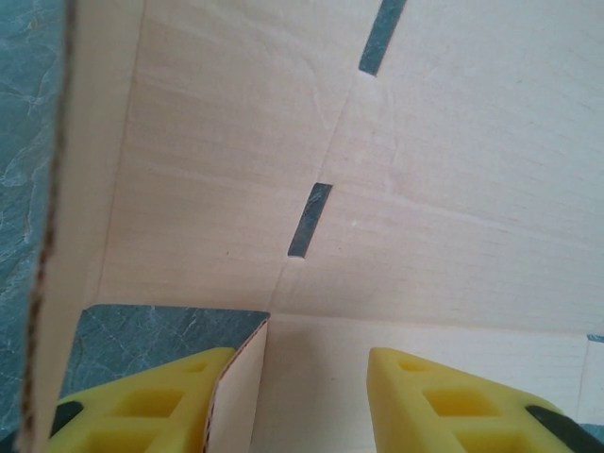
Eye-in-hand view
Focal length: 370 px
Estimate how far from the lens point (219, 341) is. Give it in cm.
16.9
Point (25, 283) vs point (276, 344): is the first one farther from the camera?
Yes.
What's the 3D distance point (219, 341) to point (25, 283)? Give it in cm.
8.7
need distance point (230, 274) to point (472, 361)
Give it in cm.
10.1
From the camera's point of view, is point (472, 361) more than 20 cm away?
No.
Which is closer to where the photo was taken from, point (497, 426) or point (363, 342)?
point (497, 426)
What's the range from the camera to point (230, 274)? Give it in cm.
9.0
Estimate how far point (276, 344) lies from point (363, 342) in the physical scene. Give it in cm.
2.9
